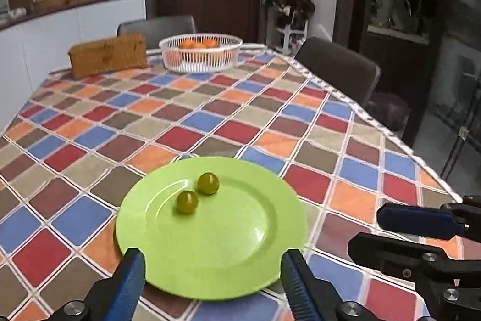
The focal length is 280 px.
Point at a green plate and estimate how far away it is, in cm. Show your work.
Position in the image: (224, 250)
Edges: (115, 228), (306, 228)
Size in the image = 306 - 115 = 191 px
Physical size ≈ 21.3 cm
Distance from the camera = focal length × physical size / size in the image = 280 × 21.3 / 191 = 31.2 cm
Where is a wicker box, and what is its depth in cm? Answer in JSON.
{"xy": [125, 51], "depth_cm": 78.7}
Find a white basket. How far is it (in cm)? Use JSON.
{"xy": [179, 59], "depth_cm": 76.3}
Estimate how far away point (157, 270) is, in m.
0.265
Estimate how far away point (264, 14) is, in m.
1.975
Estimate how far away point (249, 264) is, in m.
0.276
